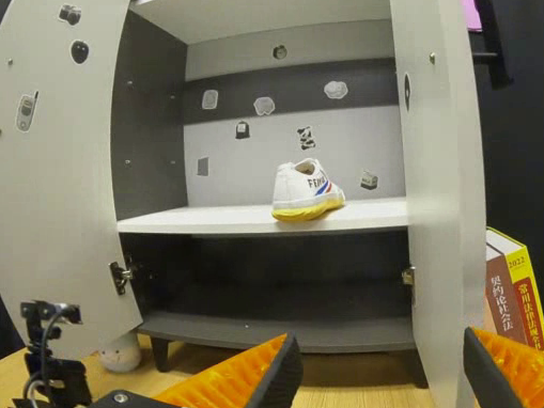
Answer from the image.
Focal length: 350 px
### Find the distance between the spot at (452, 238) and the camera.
Approx. 174 millimetres

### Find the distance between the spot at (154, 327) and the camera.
Approx. 544 millimetres

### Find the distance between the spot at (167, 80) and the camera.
Approx. 701 millimetres

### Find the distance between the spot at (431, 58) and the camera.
Approx. 183 millimetres

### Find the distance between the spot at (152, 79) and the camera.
Approx. 648 millimetres

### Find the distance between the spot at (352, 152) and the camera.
Approx. 694 millimetres

